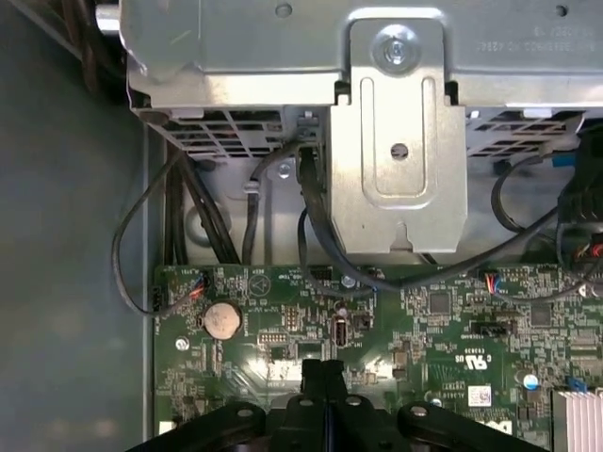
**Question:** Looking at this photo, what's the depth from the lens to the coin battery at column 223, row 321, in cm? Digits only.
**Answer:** 20.5

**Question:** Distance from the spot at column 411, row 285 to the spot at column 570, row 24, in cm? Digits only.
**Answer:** 13.0

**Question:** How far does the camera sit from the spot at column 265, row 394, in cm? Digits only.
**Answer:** 21.0

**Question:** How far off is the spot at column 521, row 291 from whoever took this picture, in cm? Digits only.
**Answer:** 21.2

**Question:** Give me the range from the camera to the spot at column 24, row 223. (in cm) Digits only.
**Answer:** 11.1

